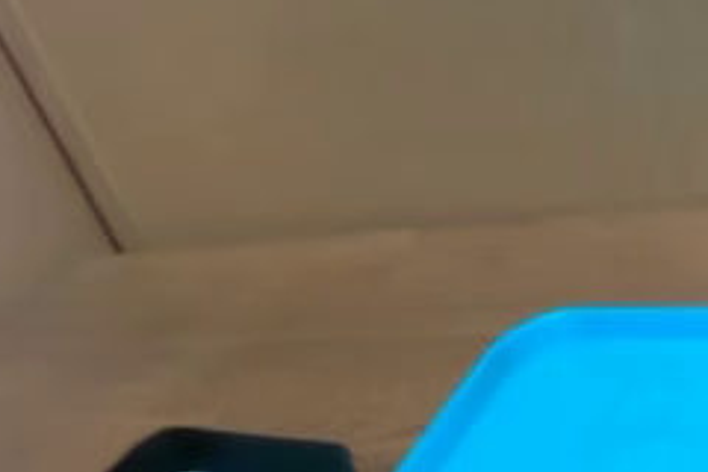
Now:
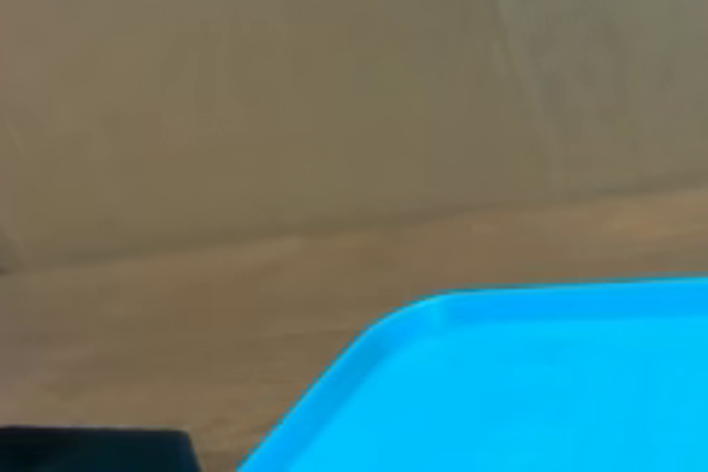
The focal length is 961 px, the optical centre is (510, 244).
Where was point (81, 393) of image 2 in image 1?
[224, 385]
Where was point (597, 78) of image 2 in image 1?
[706, 95]
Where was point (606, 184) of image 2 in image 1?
out of view
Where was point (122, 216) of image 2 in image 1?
[240, 204]
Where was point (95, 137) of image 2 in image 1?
[216, 131]
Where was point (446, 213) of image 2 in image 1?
[555, 215]
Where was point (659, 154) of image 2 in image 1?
out of view
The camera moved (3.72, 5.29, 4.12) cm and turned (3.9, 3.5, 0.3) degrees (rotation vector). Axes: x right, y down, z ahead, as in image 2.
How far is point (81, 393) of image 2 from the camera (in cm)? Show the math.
Same point in image 1: (224, 385)
Lens distortion: small
Without the rotation = (224, 385) rotated by (-3.9, -3.5, -0.3) degrees = (156, 458)
Parallax in x = 156 - 81 = 75 px
Pixels from centre = 156 - 510 = -354 px
Depth = (focal length · move right - pixels from centre · move ahead) / parallax = (961 · 3.72 - (-354) · 4.12) / 75 = (3574.92 - (-1458.48)) / 75 = 5033.4 / 75 = 67.1 cm
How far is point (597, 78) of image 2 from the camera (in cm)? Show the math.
Same point in image 1: (706, 95)
Lens distortion: small
Without the rotation = (706, 95) rotated by (-3.9, -3.5, -0.3) degrees = (644, 162)
Parallax in y = 162 - 78 = 84 px
Pixels from centre = 162 - 244 = -82 px
Depth = (focal length · move down - pixels from centre · move ahead) / parallax = (961 · 5.29 - (-82) · 4.12) / 84 = (5083.69 - (-337.84)) / 84 = 5421.53 / 84 = 64.5 cm
